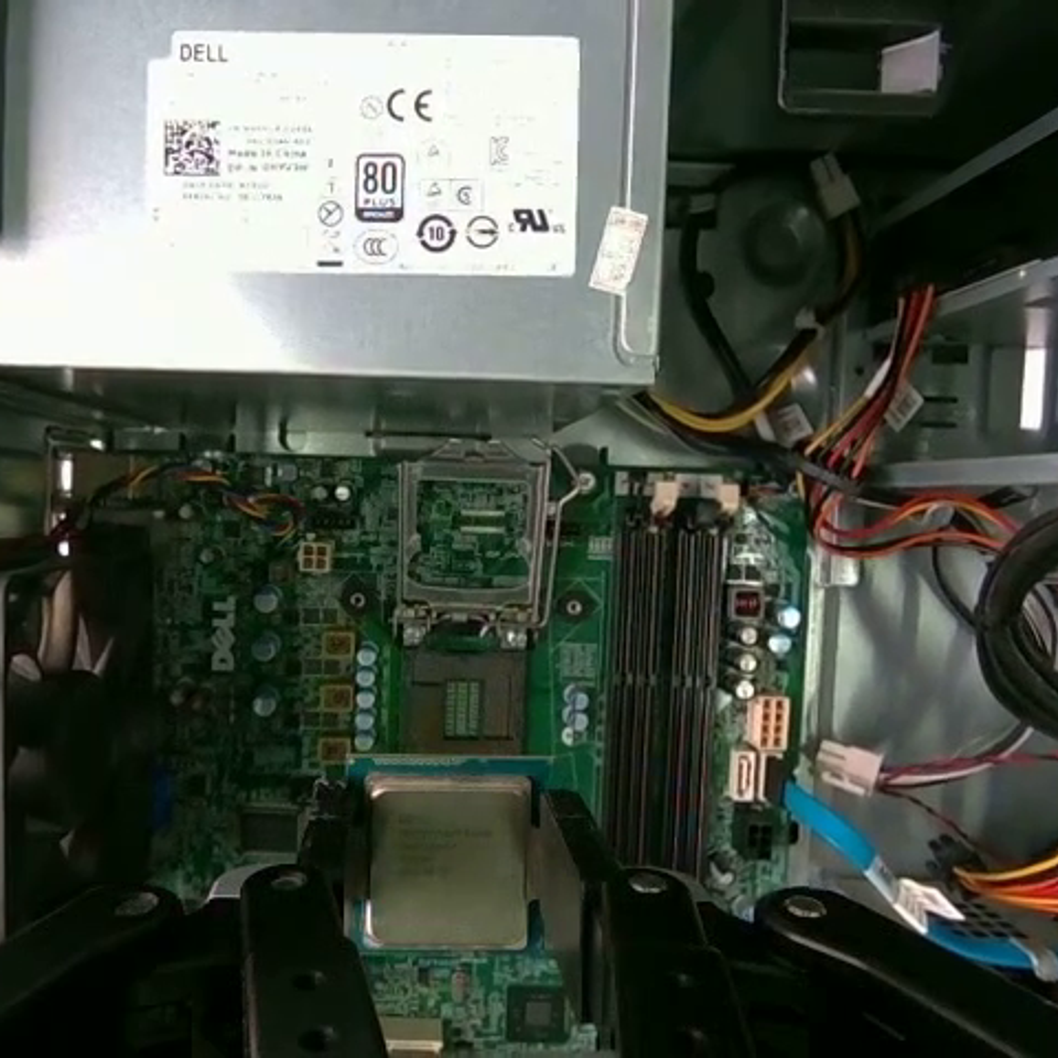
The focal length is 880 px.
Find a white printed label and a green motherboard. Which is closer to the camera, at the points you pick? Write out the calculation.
White printed label: pixel (373, 155), depth: about 15.7 cm
Green motherboard: pixel (270, 761), depth: about 30.6 cm
Compare the depths: 15.7 < 30.6
Closer: white printed label
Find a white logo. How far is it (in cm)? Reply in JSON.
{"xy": [219, 640], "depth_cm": 30.4}
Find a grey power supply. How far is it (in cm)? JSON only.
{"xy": [49, 245], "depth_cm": 15.7}
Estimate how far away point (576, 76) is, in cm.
15.6
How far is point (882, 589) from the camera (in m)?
0.32
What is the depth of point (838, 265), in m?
0.30
